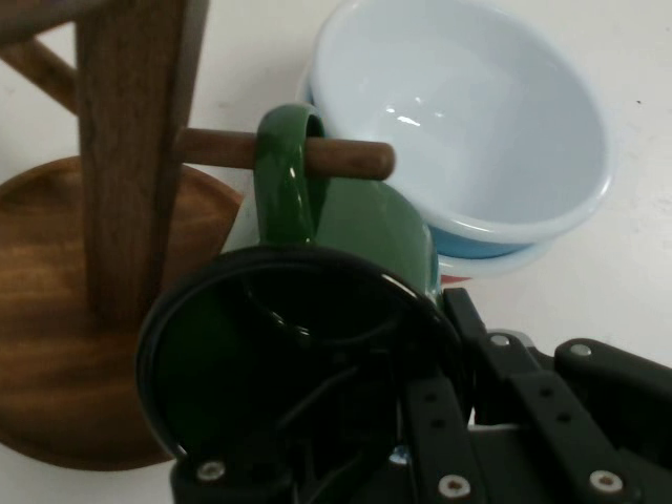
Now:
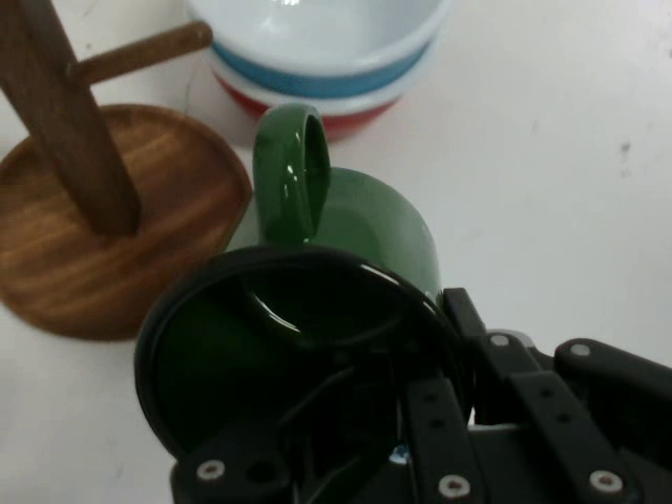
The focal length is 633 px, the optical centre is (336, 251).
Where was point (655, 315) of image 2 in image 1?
out of view
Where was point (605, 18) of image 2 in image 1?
out of view
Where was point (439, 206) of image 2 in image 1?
hidden
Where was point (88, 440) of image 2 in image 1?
out of view
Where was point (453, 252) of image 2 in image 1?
hidden
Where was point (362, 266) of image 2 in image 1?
moved
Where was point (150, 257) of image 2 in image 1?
hidden
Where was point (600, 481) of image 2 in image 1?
on the gripper
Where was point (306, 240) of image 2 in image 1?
moved
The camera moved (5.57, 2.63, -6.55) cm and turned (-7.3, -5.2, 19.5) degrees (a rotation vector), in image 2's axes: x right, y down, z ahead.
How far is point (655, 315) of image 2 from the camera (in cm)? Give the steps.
Match in image 1: out of view, so can't triangulate
Depth ≈ 35.4 cm
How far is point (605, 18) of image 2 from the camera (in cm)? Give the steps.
Match in image 1: out of view, so can't triangulate
Depth ≈ 44.0 cm
